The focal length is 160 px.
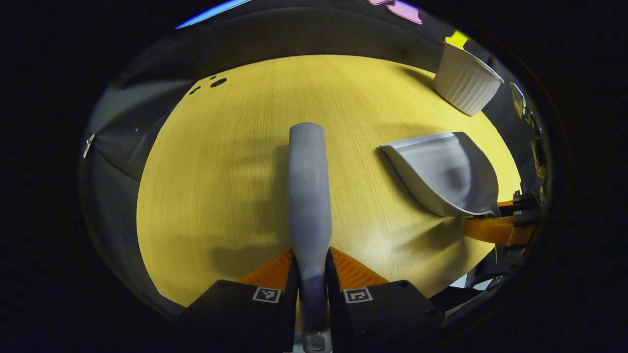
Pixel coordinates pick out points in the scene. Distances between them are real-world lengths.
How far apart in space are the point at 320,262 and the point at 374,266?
0.271 ft

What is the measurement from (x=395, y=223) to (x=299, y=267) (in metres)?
0.125

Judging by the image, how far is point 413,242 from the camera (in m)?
0.151

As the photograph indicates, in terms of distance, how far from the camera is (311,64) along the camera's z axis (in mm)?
334

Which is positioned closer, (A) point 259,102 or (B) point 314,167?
(B) point 314,167

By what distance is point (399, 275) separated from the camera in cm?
13.4

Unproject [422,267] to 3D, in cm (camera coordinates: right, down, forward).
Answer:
(14.0, 12.9, 13.4)

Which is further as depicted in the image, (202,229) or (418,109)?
(418,109)

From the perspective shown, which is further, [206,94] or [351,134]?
[206,94]

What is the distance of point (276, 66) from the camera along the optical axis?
340 millimetres

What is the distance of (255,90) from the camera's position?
0.279 metres

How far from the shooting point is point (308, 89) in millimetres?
270

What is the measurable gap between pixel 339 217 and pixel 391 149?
0.124m

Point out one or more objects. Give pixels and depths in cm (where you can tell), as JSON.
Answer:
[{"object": "ribbed white garbage bin", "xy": [466, 83]}, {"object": "small broom", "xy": [308, 196], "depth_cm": 12.7}, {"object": "yellow desktop", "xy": [221, 196], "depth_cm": 18.1}]

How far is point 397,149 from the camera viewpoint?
8.03 inches

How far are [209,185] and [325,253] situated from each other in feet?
0.602

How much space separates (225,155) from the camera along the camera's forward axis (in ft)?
0.682

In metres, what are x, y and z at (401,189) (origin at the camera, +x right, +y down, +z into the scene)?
(0.116, 0.015, 0.183)
